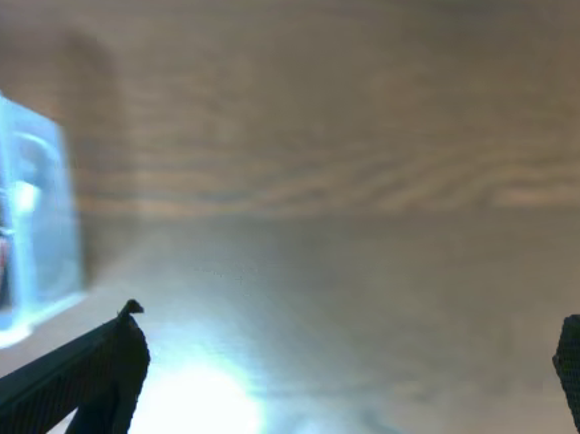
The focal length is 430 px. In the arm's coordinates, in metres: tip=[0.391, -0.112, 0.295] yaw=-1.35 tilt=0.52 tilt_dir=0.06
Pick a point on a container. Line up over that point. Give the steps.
Container: pixel (11, 207)
Where the gripper would land: (319, 259)
Gap right in the image: about -0.209 m
Gap up in the image: about 0.041 m
Image right, in the arm's axes = (cos(yaw), sin(yaw)) = (cos(-1.35), sin(-1.35)) = (0.219, -0.976)
Image up, in the arm's axes = (-sin(yaw), cos(yaw)) = (0.976, 0.219)
Move = gap right * image right + gap up * image up = -0.209 * (0.219, -0.976) + 0.041 * (0.976, 0.219) = (-0.006, 0.213) m
Goal = tip + move = (0.391, -0.112) + (-0.006, 0.213) = (0.385, 0.101) m
Length of the move = sqrt((-0.006)^2 + 0.213^2) = 0.213 m
Lined up before the move (within 0.02 m)? 0.213 >= 0.02, so no
